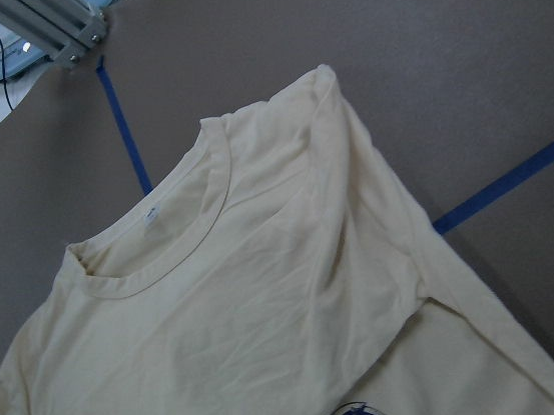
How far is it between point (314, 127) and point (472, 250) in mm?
139

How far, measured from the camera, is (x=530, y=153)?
278mm

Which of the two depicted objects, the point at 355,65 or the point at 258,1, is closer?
the point at 355,65

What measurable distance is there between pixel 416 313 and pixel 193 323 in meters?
0.168

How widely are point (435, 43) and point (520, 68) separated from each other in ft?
0.200

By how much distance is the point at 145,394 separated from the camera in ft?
1.170

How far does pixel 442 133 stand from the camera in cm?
30.6

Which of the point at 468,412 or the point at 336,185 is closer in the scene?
the point at 468,412

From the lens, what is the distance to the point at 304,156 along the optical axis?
35.0 cm

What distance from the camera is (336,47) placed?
1.201ft

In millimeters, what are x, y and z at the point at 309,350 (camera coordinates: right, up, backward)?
(21, -94, -302)

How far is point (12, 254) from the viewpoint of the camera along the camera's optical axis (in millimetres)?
487

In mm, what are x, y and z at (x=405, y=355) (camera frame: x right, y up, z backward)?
(78, -90, -277)

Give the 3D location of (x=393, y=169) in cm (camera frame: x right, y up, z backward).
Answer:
(8.0, 2.6, -31.6)

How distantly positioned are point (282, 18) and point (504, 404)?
1.094 feet

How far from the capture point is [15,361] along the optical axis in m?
0.423

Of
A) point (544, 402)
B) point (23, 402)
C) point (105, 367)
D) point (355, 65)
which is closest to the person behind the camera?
point (544, 402)

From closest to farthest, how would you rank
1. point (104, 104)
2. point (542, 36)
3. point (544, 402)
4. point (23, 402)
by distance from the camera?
point (544, 402) → point (542, 36) → point (23, 402) → point (104, 104)

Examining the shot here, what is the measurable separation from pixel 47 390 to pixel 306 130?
1.041 ft

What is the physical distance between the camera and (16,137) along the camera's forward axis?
1.772 ft

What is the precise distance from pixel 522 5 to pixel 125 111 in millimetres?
353

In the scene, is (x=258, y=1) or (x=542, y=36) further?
(x=258, y=1)

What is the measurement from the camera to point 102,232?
0.431 m
